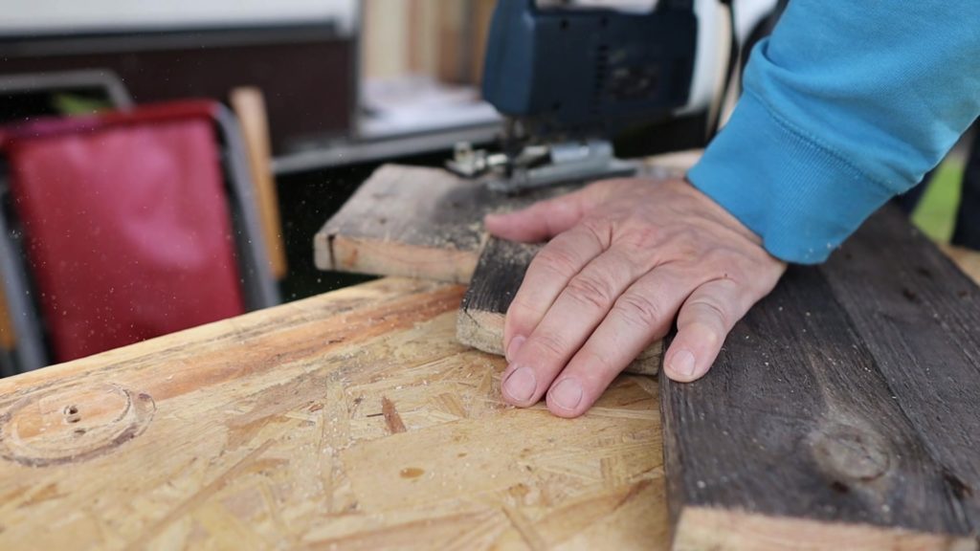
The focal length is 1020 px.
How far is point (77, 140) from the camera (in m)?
0.852
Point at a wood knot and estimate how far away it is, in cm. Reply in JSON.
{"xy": [850, 451], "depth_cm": 44.9}
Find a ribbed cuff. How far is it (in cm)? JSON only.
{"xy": [784, 185], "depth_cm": 57.3}
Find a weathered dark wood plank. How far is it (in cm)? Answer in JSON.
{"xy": [501, 294], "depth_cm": 55.2}
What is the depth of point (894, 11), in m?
0.525
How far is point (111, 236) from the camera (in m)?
0.845
